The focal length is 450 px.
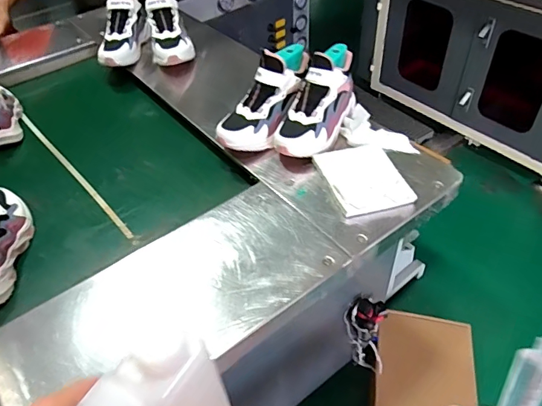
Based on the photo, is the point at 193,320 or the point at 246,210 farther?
the point at 246,210

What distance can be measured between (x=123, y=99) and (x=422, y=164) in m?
0.821

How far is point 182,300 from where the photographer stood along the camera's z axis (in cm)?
67.9

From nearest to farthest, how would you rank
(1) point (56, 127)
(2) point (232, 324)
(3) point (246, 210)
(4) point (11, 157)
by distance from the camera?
(2) point (232, 324), (3) point (246, 210), (4) point (11, 157), (1) point (56, 127)

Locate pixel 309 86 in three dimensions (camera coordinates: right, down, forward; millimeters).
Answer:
(72, -220, 848)

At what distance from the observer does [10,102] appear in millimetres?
1029

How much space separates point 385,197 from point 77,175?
605mm

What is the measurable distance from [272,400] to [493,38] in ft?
4.881

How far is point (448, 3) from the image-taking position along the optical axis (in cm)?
177.9

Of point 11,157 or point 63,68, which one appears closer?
point 11,157

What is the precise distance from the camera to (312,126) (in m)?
0.844

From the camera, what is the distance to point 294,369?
1.109 metres

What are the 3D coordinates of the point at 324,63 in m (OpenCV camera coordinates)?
(0.101, -0.264, 0.849)

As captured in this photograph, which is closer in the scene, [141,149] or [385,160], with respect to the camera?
[385,160]

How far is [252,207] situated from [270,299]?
0.596 feet

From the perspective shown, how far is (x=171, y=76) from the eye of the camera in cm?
115.9

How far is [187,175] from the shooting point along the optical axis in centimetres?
88.4

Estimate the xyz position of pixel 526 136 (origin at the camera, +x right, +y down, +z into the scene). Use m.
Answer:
(0.981, -0.257, 1.729)

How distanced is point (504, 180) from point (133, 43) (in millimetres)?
1516

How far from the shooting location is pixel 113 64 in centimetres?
110.6

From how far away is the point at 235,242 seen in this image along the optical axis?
0.732 m

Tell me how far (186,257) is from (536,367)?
558 mm

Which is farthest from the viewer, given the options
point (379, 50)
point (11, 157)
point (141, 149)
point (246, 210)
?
point (379, 50)
